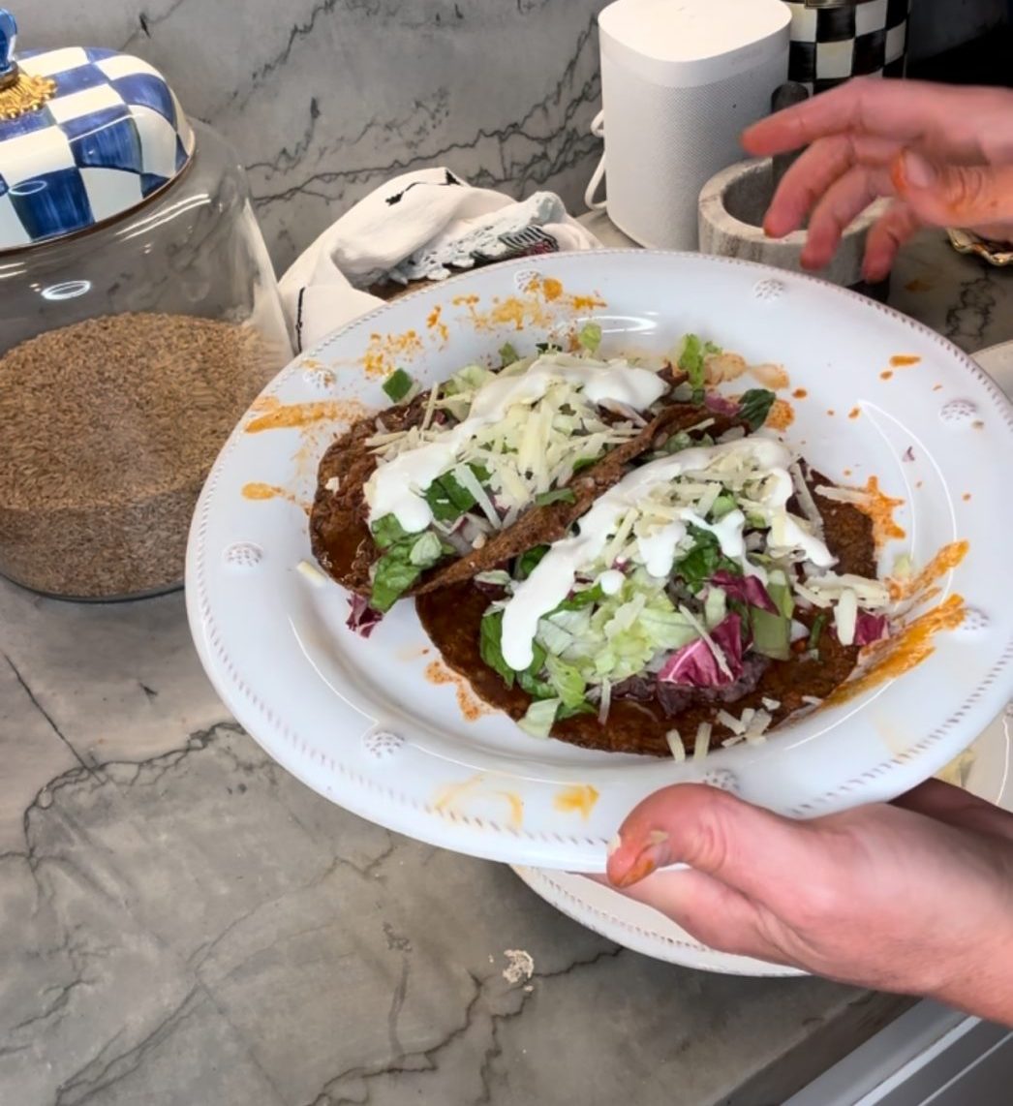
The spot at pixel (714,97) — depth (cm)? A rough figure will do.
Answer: 85cm
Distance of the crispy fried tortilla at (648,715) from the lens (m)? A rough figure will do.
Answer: 0.62m
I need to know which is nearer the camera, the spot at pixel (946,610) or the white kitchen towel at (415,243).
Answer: The spot at pixel (946,610)
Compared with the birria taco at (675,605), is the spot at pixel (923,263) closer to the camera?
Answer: No
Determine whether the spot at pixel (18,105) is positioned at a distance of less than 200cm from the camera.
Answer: Yes
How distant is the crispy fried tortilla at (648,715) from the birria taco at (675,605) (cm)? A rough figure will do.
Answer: 4cm
